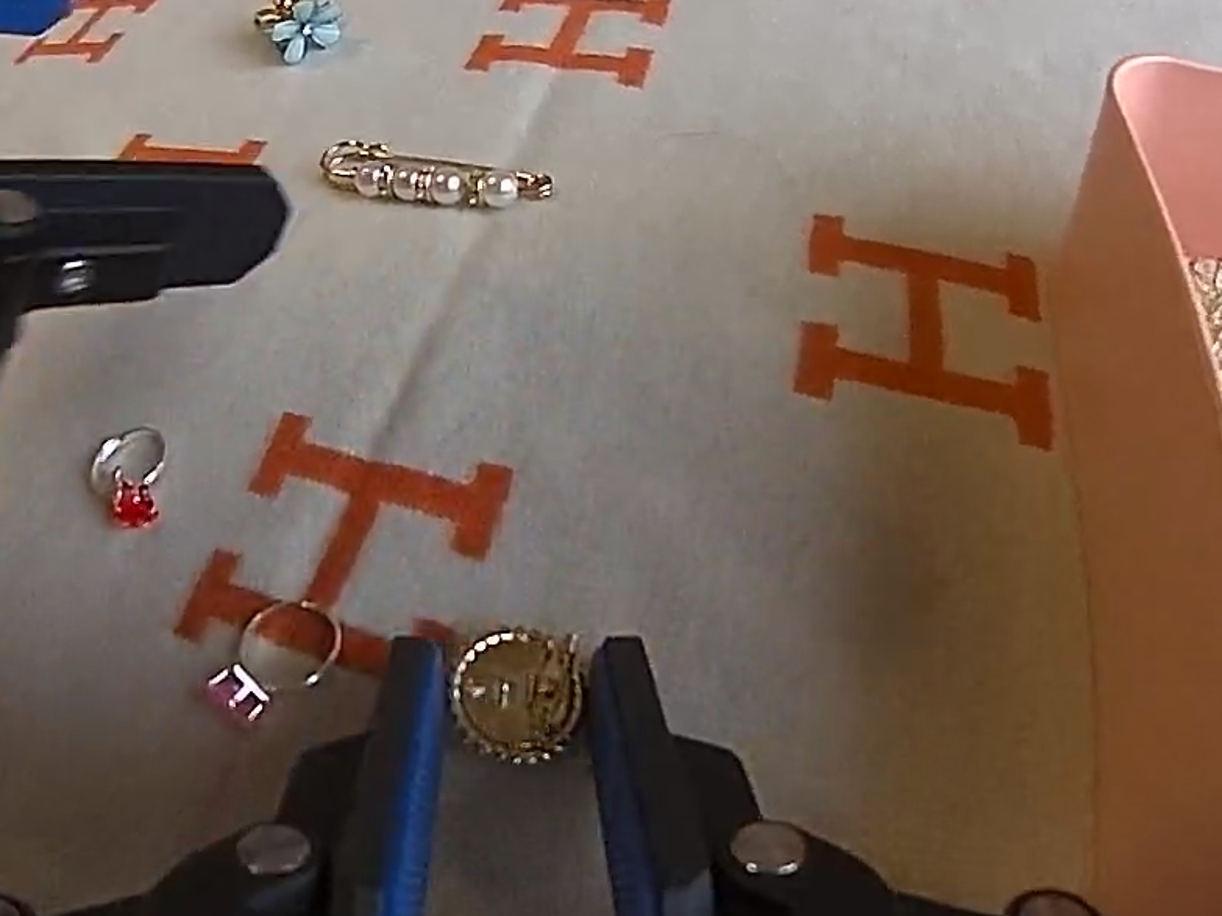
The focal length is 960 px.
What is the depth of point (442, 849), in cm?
12.1
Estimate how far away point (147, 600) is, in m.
0.15
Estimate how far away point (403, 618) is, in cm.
14.2
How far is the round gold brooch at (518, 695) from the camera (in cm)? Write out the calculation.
Physical size: about 1.9 cm
Edges: (518, 626), (518, 763)
Size in the image = 763 - 626 = 137 px
Depth = focal length * physical size / size in the image = 960 * 1.9 / 137 = 13.3 cm
